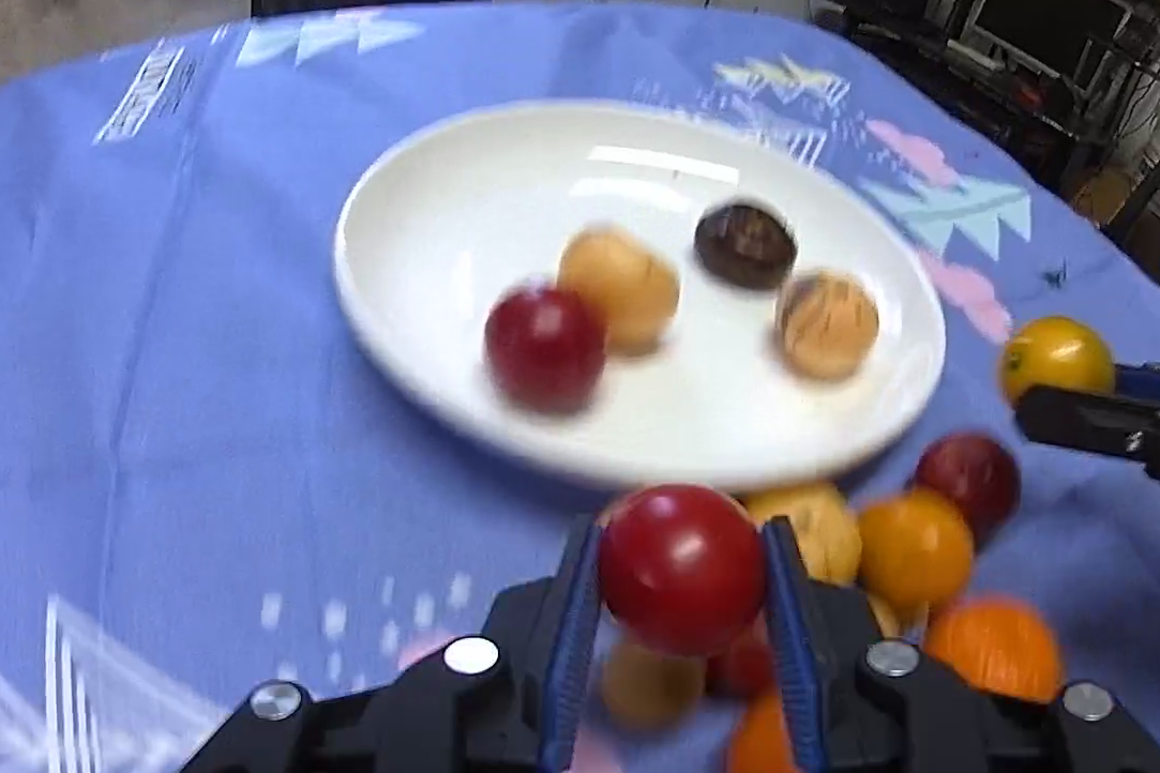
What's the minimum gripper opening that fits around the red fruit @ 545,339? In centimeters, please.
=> 3.8 cm
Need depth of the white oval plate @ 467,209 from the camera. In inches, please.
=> 11.5 in
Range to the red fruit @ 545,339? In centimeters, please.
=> 19.8 cm
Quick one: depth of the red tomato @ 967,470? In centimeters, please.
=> 21.2 cm
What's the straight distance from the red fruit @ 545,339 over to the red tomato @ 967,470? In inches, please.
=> 5.9 in
